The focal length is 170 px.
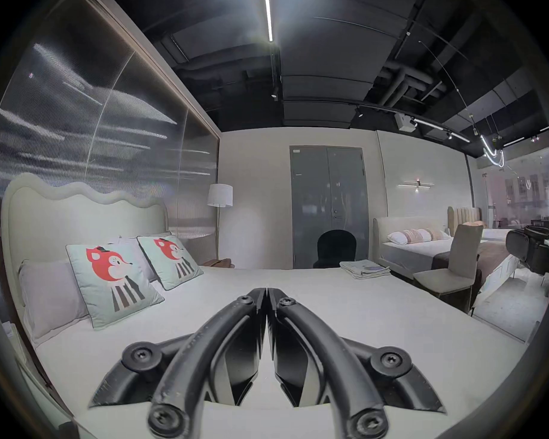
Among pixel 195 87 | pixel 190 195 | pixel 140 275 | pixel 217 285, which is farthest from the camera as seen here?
pixel 195 87

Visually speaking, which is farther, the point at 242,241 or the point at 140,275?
the point at 242,241

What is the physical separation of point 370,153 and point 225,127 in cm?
304.7

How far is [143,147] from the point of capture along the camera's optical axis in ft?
3.881

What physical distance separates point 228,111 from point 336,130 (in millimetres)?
2361

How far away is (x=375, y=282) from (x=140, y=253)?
1.547 m

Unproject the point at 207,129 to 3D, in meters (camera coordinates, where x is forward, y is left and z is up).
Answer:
(2.609, 1.181, 1.616)

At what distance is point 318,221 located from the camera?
117.36 inches

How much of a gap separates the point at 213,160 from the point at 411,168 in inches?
163.01

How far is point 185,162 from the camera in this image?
78.86 inches

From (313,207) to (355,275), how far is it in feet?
6.620

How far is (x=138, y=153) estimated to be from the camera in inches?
44.76

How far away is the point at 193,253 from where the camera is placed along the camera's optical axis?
2129mm

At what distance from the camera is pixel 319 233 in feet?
9.774

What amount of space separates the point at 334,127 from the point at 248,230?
2632 mm

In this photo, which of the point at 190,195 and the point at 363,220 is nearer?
the point at 190,195

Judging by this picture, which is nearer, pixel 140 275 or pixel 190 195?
pixel 140 275

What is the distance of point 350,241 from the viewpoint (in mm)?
1987

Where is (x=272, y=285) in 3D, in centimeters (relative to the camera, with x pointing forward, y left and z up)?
(102.0, 1.1, -41.9)

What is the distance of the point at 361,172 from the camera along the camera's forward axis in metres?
2.936

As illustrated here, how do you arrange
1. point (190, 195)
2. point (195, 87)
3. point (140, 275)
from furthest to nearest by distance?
point (195, 87)
point (190, 195)
point (140, 275)

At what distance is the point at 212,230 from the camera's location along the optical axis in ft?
9.121

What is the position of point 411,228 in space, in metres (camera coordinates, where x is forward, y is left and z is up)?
(2.558, -2.623, -0.173)
